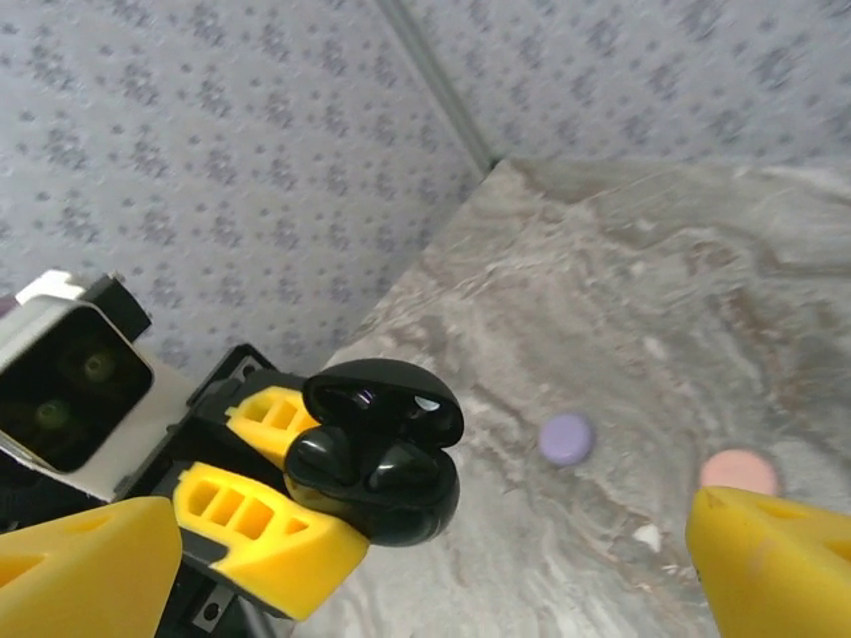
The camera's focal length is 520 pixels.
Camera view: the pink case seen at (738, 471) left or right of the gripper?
right
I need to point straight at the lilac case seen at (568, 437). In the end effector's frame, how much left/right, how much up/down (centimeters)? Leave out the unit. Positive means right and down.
(12.8, 22.6)
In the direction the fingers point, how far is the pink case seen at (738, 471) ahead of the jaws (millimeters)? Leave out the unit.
222
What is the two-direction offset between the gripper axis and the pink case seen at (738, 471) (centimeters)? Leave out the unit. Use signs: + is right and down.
(22.7, 18.8)
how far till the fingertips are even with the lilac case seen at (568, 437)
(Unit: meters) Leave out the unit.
0.310
